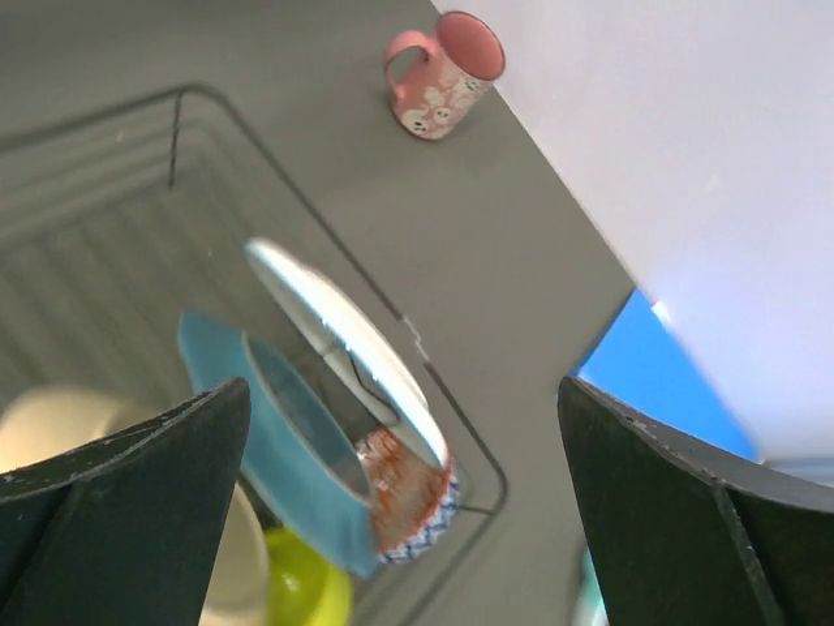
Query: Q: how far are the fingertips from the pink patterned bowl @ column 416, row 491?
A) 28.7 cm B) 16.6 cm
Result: A) 28.7 cm
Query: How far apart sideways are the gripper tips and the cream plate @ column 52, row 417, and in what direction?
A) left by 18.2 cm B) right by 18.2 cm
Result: A) left by 18.2 cm
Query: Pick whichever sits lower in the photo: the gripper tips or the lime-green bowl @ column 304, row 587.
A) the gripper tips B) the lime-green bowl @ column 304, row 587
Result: B) the lime-green bowl @ column 304, row 587
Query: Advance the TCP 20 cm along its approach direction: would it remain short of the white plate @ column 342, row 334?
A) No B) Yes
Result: A) No
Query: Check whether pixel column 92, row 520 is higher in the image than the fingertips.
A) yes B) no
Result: B) no
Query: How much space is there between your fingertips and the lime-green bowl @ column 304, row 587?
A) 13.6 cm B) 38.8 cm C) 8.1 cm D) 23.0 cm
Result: D) 23.0 cm
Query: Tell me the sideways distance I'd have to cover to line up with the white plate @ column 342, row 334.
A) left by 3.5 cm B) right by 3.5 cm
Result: A) left by 3.5 cm
